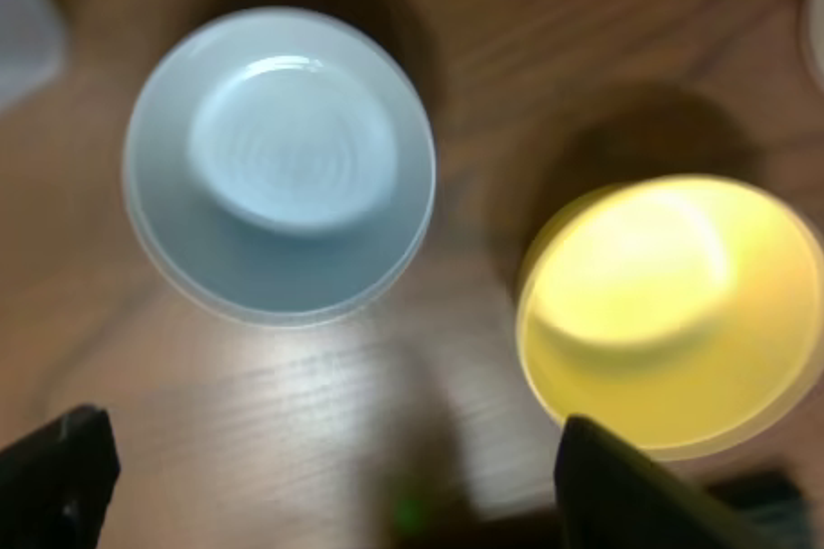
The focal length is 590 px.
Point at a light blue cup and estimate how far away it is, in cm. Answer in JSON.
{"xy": [282, 163], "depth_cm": 26.9}
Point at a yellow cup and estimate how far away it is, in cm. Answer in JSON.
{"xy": [680, 309], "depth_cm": 27.3}
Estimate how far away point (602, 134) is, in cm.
25.5
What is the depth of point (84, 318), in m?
0.30
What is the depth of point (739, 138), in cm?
25.1
